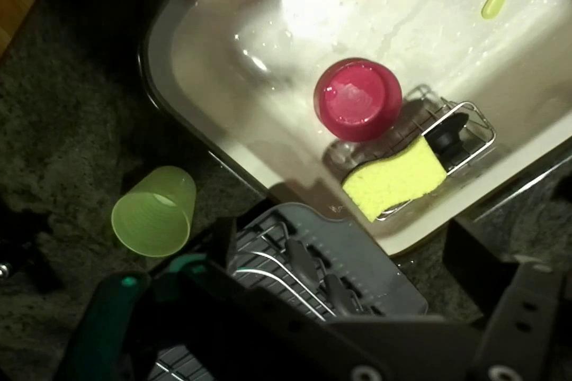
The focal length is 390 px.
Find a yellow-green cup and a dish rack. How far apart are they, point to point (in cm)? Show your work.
Yellow-green cup: at (154, 212), depth: about 38.0 cm
Dish rack: at (374, 266), depth: about 46.1 cm
Gap across the image: about 24.7 cm
Depth gap = 46.1 - 38.0 = 8.1 cm
Distance = sqrt(gap across the image^2 + depth gap^2) = sqrt(24.7^2 + 8.1^2) = 26.0 cm
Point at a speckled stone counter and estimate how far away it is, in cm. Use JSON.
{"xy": [66, 121], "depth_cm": 41.8}
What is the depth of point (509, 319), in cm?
8.7
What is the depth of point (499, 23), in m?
0.557
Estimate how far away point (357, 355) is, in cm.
7.4
